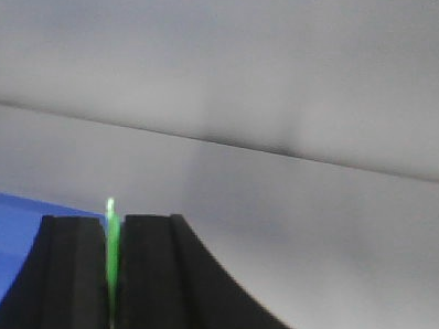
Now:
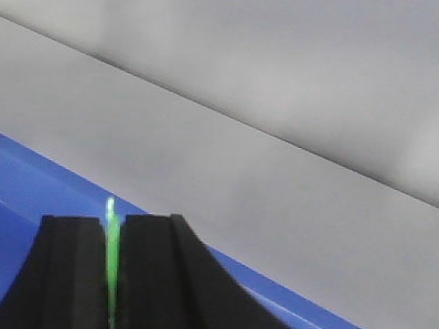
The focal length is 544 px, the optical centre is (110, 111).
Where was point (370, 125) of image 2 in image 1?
[108, 82]
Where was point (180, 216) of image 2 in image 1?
on the gripper
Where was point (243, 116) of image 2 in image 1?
[24, 100]
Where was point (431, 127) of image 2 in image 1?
[146, 72]
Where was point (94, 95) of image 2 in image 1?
out of view
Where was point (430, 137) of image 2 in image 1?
[148, 80]
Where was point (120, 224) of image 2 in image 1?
on the gripper
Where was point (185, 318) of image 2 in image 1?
on the gripper
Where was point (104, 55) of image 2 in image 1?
out of view
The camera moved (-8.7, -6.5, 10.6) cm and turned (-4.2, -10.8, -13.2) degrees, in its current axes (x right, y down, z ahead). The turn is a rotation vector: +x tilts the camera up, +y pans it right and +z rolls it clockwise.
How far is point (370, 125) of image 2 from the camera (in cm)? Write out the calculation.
In image 1: (108, 82)
Lens distortion: small
Without the rotation = (108, 82) rotated by (4.2, 10.8, 13.2) degrees = (223, 53)
Disparity in x = 223 − 370 = -147 px
Pixels from centre = 223 − 110 = 113 px
Depth = (focal length × move right − pixels from centre × move ahead) ÷ disparity = (544 × (-8.7) − 113 × 10.6) ÷ (-147) = (-4732.8 − 1197.8) ÷ (-147) = -5930.6 ÷ (-147) = 40.3 cm
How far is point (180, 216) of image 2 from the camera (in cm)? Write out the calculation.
In image 1: it moves with the camera, so can't triangulate
Depth by eye ≈ 11.9 cm
